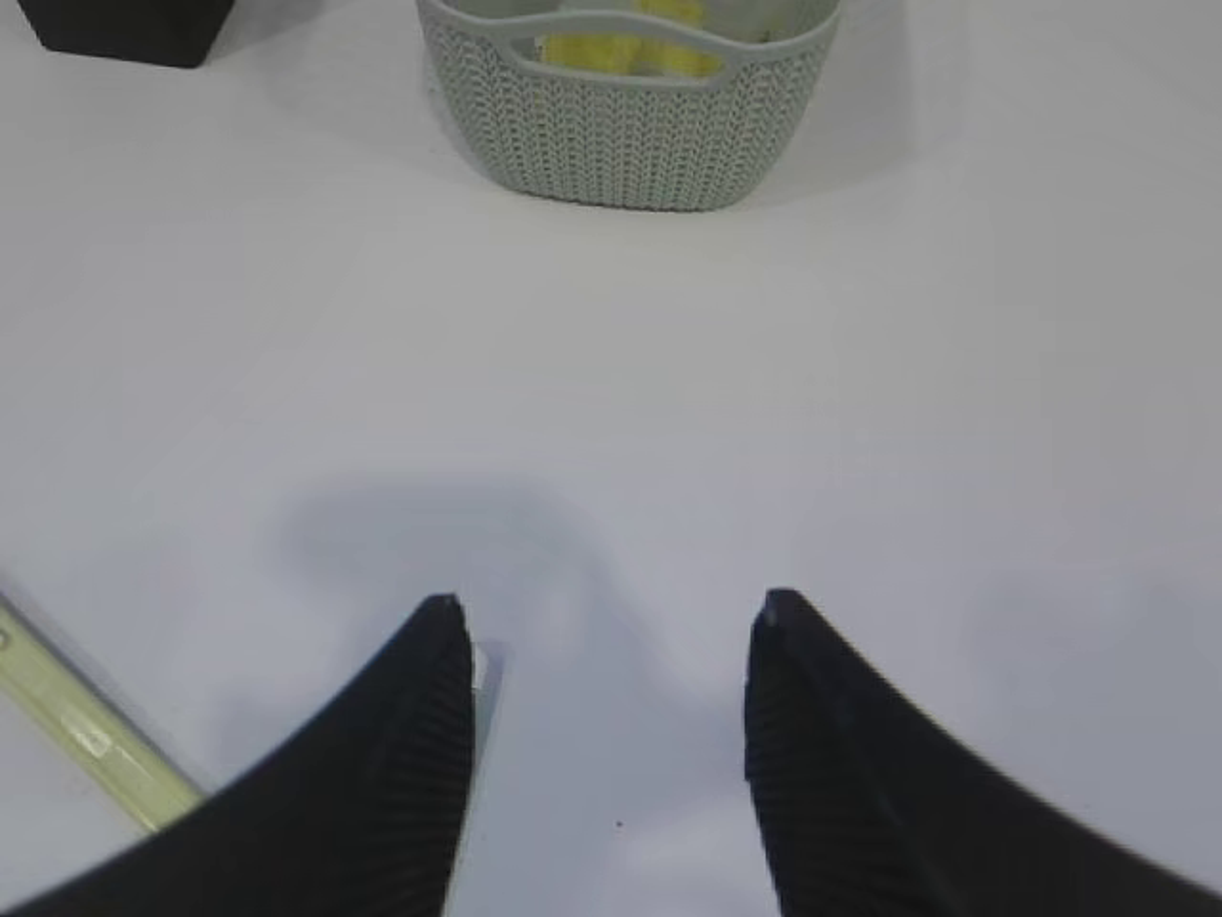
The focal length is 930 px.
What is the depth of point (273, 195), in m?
0.382
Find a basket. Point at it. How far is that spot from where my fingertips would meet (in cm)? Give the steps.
Where the fingertips would meet: at (605, 619), depth ≈ 12.1 cm
Basket: at (632, 96), depth ≈ 31.7 cm
Forward = object depth − fingertip depth = 31.7 − 12.1 = 19.6 cm
Right of the fingertips ≈ 0.7 cm
Down from the fingertips ≈ -13.6 cm
Total distance = √(forward² + right² + down²) = √(19.6² + 0.7² + (-13.6)²) = 23.9 cm
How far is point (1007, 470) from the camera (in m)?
0.328
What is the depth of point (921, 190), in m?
0.392
